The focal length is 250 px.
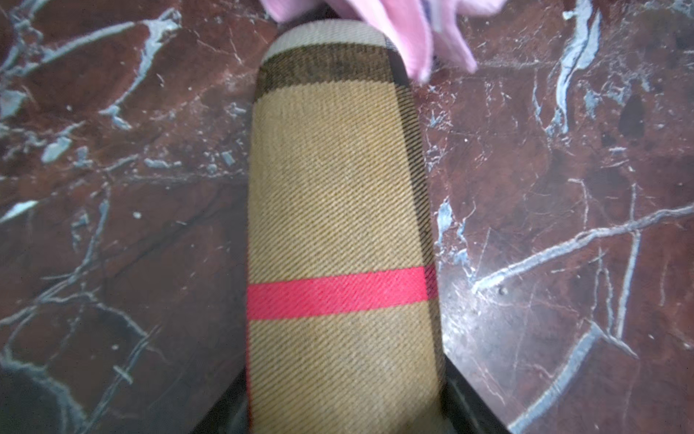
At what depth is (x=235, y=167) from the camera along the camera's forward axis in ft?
0.378

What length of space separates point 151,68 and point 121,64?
0.56 inches

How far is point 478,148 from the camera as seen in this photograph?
127 millimetres

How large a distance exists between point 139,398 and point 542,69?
9.63 inches

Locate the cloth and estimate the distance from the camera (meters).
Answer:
[400, 23], 0.107 meters

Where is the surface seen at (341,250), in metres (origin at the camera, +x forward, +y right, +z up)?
(0.069, -0.001, -0.009)

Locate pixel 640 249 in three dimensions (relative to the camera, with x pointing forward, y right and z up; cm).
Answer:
(12.3, 14.7, -1.5)

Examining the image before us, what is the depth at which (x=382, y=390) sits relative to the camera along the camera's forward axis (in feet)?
0.211

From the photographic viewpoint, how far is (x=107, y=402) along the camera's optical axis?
93mm

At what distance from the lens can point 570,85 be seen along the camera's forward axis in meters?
0.140

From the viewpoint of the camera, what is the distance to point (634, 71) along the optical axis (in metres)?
0.146

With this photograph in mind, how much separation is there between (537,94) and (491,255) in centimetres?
9.2

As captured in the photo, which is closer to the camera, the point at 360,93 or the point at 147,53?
the point at 360,93

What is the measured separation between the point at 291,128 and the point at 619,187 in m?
0.170

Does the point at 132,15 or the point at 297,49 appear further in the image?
the point at 132,15

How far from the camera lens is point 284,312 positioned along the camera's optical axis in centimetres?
6.7

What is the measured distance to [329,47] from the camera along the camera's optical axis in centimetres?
8.1

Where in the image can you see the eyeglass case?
(339, 209)
